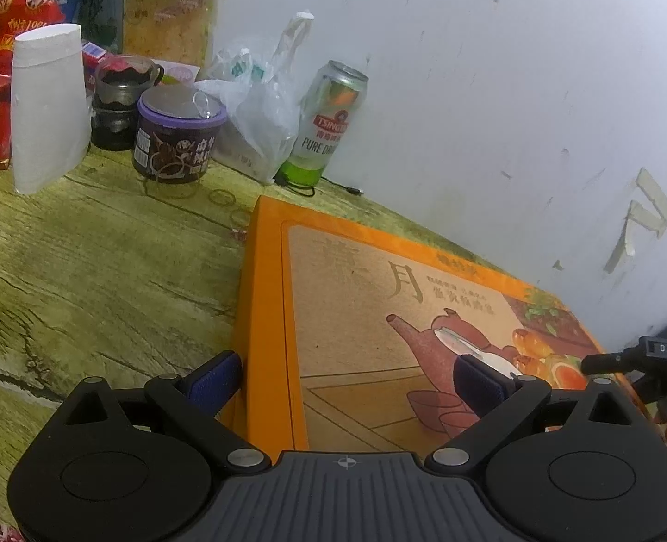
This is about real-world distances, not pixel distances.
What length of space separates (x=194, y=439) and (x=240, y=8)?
1.531 ft

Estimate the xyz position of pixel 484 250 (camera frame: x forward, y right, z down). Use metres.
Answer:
(0.546, 0.253, -0.036)

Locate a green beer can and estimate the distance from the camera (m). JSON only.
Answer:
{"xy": [328, 124], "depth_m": 0.381}

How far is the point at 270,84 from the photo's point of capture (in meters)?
0.324

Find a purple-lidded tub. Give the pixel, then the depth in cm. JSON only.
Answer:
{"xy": [177, 138], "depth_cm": 30.3}

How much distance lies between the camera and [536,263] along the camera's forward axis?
1.812ft

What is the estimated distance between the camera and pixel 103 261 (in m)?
0.241

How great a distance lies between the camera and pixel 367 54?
37.4 centimetres

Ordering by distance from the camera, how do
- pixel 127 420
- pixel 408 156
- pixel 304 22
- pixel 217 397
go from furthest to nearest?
1. pixel 408 156
2. pixel 304 22
3. pixel 217 397
4. pixel 127 420

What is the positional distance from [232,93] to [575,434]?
0.412m

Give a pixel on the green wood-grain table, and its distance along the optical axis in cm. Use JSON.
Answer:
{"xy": [93, 267], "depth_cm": 23.2}

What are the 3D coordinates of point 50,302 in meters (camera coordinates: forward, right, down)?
(0.193, -0.210, 0.022)

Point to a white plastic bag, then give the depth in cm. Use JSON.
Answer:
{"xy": [259, 115], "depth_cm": 33.9}

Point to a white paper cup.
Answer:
(46,109)

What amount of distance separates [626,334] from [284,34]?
975 mm

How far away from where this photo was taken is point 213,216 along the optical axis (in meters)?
0.337

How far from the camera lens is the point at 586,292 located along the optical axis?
22.91 inches

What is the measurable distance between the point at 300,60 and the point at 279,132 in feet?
0.393

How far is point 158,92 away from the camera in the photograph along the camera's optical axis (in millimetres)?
307

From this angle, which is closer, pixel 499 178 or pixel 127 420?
pixel 127 420

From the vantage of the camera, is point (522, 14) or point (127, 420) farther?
point (522, 14)

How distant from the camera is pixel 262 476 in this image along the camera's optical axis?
0.056 meters

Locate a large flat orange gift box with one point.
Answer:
(371, 305)
